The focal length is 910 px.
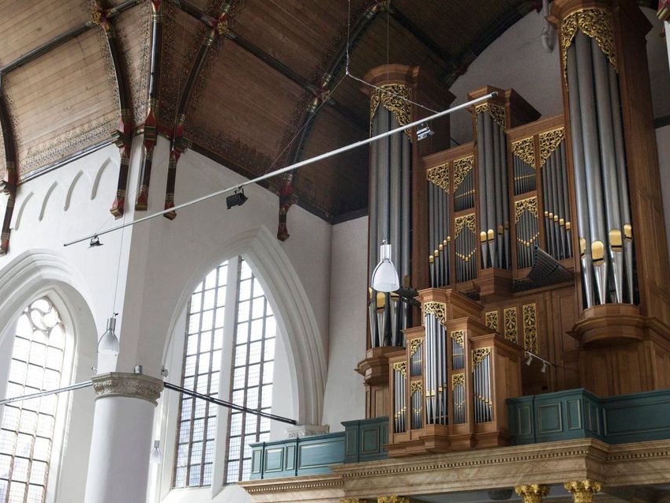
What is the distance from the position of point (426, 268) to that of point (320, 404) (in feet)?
11.9

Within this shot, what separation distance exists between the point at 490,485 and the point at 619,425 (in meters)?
1.86

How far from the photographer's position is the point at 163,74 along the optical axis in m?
15.4

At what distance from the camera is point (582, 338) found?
515 inches

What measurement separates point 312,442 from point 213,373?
7.68m

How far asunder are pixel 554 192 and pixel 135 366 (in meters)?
7.06

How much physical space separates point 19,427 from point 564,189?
13.3m

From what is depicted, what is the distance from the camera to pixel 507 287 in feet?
47.0

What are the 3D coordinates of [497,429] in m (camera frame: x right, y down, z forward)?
(2.14, 2.34, 12.07)

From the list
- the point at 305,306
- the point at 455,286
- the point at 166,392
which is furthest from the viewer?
the point at 166,392

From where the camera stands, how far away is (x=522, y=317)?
14298mm

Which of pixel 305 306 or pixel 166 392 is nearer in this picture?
pixel 305 306

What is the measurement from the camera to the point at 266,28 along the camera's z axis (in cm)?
1598

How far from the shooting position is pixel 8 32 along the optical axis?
53.7ft

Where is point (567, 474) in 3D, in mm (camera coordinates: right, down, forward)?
(2923, 2814, 11540)

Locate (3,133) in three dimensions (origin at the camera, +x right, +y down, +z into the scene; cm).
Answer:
(-636, -226, 1746)

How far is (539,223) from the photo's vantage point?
1428 centimetres

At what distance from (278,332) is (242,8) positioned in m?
6.83

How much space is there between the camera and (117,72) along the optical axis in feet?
51.2

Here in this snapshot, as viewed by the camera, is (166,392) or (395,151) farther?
(166,392)

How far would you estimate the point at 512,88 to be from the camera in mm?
17319

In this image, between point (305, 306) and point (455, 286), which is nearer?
point (455, 286)

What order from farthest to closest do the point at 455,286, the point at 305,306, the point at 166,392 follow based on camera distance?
the point at 166,392
the point at 305,306
the point at 455,286
